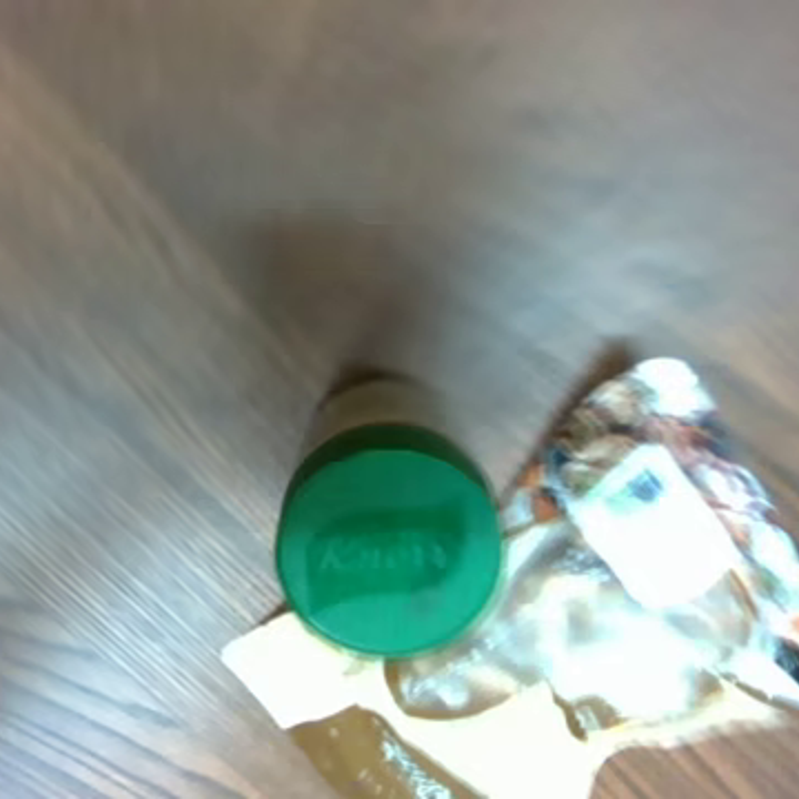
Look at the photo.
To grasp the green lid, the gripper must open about 2.4 in.
